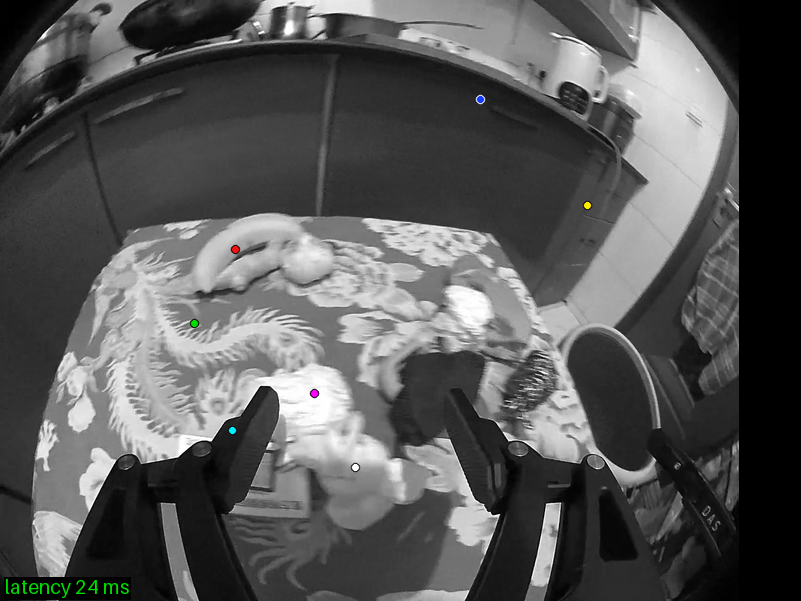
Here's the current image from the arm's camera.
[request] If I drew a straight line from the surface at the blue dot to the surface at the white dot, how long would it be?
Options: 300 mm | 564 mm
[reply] 564 mm
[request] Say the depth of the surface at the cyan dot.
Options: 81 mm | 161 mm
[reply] 81 mm
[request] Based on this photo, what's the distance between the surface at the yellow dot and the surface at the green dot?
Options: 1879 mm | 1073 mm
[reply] 1073 mm
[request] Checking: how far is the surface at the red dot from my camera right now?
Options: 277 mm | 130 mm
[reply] 277 mm
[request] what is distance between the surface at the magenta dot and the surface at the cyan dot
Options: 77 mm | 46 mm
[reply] 77 mm
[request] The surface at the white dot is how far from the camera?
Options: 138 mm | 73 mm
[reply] 138 mm
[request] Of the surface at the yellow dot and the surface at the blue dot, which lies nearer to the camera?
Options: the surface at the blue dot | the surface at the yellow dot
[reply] the surface at the blue dot
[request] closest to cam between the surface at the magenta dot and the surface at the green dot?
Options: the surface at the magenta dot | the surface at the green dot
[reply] the surface at the magenta dot
